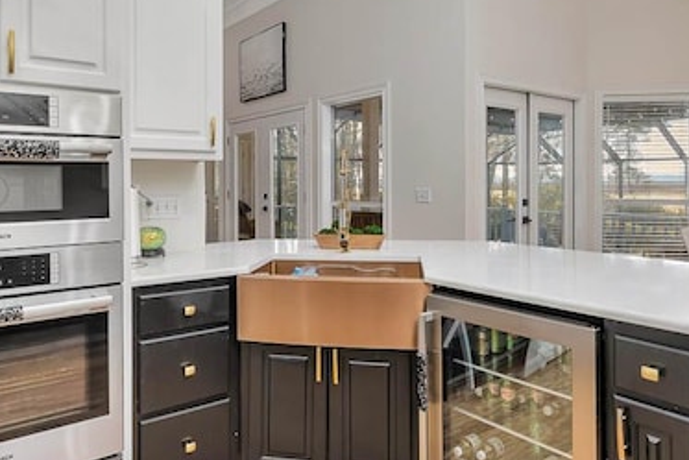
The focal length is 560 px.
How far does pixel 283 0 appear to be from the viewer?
5.83m

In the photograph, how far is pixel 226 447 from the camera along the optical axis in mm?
2266

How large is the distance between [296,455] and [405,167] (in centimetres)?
278

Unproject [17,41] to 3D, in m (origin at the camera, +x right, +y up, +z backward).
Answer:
(-1.05, 0.61, -1.72)

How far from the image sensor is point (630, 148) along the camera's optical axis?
5441 millimetres

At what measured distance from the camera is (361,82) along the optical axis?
16.1 ft

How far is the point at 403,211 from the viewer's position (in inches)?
181

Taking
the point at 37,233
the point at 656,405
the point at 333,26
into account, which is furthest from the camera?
the point at 333,26

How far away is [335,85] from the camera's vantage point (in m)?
5.19

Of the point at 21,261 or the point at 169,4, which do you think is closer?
the point at 21,261

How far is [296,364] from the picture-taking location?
7.37 ft

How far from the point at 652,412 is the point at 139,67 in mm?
2199

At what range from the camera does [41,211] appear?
5.85 feet

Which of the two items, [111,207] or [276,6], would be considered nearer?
[111,207]

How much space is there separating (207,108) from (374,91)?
98.4 inches

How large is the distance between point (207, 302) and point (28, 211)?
28.9 inches

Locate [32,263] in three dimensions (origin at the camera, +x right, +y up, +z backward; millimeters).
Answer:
(-1019, -108, -1754)

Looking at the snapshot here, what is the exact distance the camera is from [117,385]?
196 cm

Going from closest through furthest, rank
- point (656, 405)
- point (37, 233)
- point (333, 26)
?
point (656, 405), point (37, 233), point (333, 26)

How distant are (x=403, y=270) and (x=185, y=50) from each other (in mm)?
1398

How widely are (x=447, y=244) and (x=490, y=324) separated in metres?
1.30

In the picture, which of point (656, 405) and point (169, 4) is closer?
point (656, 405)

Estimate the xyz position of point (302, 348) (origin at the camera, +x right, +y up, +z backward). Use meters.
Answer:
(-0.18, -0.47, -2.24)
